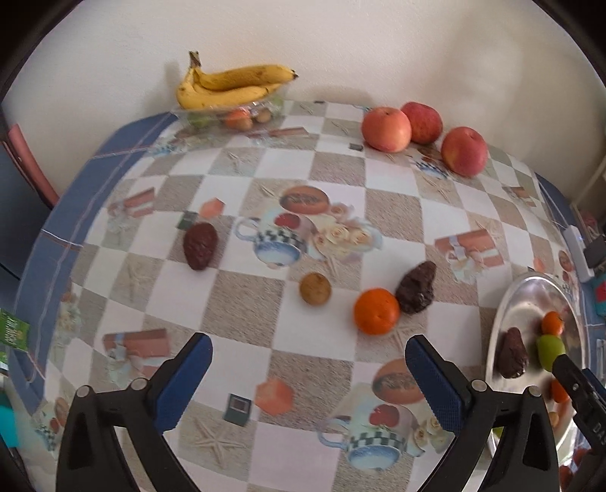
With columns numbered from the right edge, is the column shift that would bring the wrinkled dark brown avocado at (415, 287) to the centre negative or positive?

Positive

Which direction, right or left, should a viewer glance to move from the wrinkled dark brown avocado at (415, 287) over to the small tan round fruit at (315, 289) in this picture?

Left

